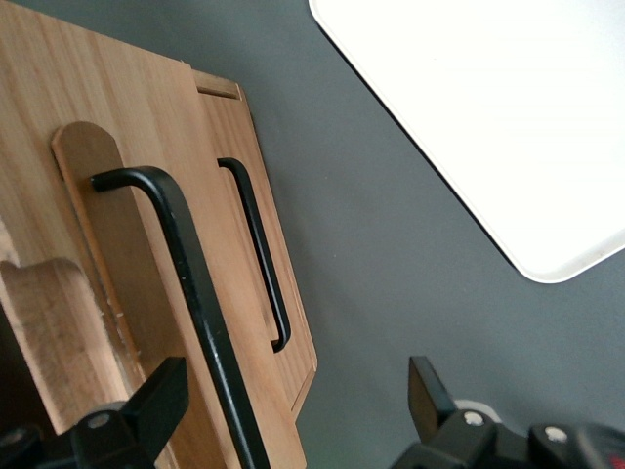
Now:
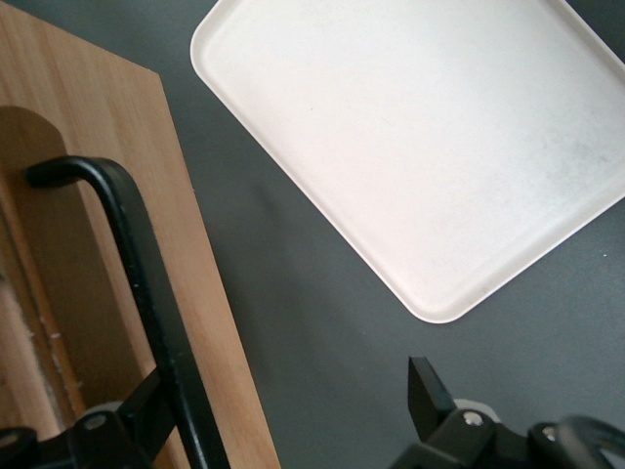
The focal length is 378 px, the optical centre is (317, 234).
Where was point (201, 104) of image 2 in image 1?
[313, 46]
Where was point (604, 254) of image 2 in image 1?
out of view
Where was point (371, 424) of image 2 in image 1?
[459, 377]
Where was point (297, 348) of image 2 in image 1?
[392, 301]
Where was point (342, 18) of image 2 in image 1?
out of view
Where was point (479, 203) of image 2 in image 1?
[609, 163]
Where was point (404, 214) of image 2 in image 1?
[524, 171]
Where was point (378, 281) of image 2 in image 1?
[486, 239]
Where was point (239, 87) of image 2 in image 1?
[357, 29]
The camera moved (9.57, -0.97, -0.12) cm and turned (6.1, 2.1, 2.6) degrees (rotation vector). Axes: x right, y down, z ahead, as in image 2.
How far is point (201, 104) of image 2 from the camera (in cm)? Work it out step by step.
In image 1: (313, 46)
Lens distortion: small
With the camera's turn undone = (313, 46) rotated by (-6.1, -2.1, -2.6) degrees = (292, 94)
Parallax in x = 292 − 201 = 91 px
Pixels from centre = 292 − 317 = -25 px
Depth = (focal length × move right − pixels from centre × move ahead) ÷ parallax = (378 × 9.57 − (-25) × (-0.12)) ÷ 91 = (3617.46 − 3) ÷ 91 = 3614.46 ÷ 91 = 39.7 cm
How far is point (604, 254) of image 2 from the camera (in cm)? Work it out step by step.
In image 1: out of view, so can't triangulate
Depth by eye ≈ 33.6 cm
